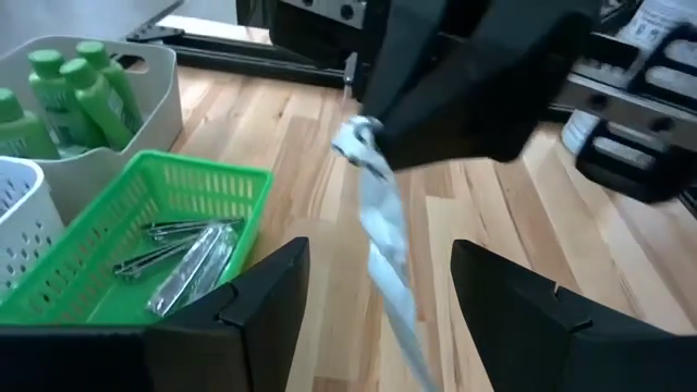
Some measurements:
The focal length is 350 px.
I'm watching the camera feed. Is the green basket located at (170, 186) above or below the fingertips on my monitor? In the image, the green basket located at (170, 186) is above the fingertips.
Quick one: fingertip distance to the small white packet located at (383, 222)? Something like 0.035 metres.
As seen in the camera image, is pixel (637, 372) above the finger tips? No.
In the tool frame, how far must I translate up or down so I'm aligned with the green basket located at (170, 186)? Shift 0.037 metres down.
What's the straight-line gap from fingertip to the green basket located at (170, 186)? About 0.252 metres straight-line.
